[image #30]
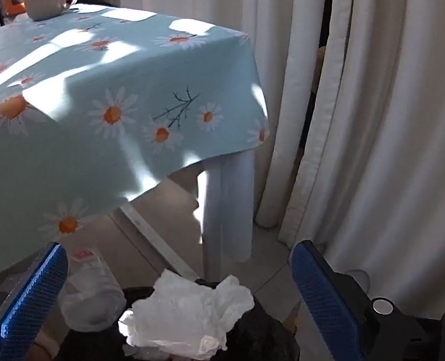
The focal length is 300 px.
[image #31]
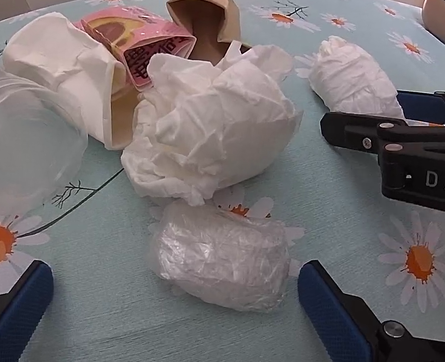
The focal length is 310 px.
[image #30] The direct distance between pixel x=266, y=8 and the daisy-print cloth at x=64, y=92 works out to 548 mm.
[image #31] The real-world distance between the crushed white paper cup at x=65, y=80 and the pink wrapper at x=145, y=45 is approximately 47 mm.
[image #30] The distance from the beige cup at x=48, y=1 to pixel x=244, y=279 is 913 mm.
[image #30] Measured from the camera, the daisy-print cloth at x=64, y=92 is 226 mm away.
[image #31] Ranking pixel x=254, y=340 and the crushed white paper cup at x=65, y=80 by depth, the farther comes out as the crushed white paper cup at x=65, y=80.
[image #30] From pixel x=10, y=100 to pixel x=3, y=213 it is 112 mm.
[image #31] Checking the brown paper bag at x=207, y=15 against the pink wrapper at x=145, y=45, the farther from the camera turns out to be the brown paper bag.
